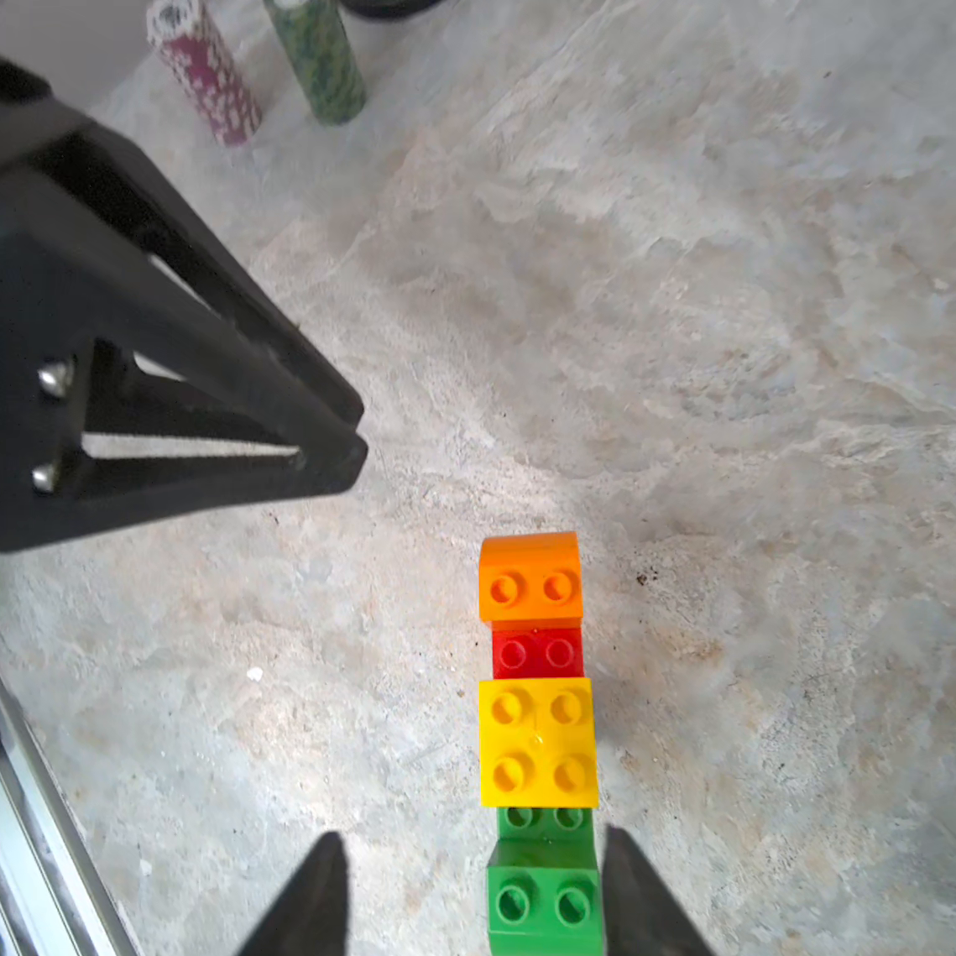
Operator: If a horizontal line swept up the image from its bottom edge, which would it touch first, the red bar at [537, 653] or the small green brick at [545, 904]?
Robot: the small green brick
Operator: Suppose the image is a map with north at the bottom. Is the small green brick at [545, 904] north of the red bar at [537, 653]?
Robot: yes
